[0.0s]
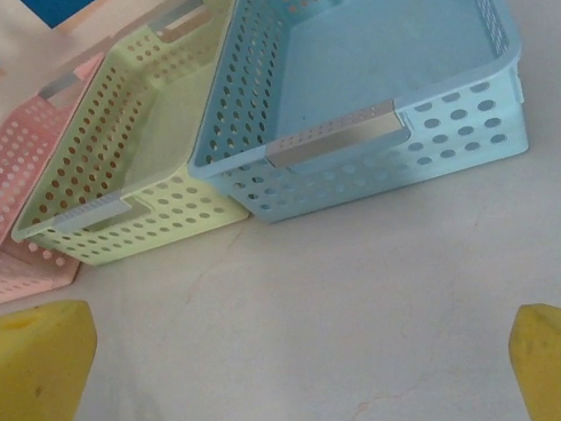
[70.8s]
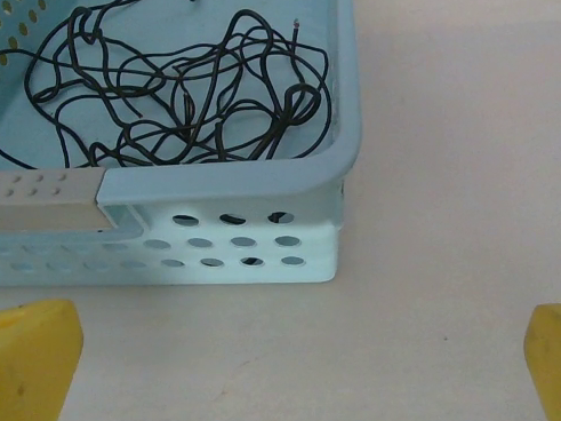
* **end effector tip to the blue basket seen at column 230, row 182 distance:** 0.04 meters
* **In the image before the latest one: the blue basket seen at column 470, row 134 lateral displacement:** 0.09 meters to the right
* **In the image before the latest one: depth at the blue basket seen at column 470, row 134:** 0.25 meters
